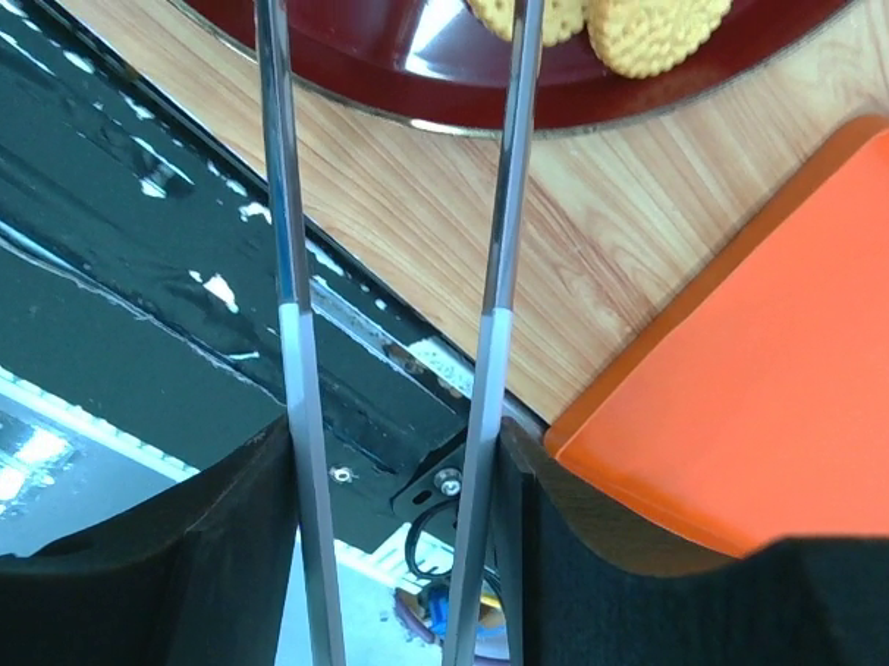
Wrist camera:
Q: Forward gap along the gripper's pointing direction between gripper tips and the dark red plate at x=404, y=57?
A: 11.9 cm.
Q: How far away does the golden cookie at x=646, y=33 sit from the point where this was shot?
A: 19.1 cm.
Q: How much left-right adjustment before the fingers are lined up with the orange lid?
A: Right: 21.5 cm.
Q: Should the hand be moved left or right to match up with the golden cookie at x=646, y=33?
A: Right.
Q: What's the z-distance of the orange lid from the camera?
A: 33.1 cm.
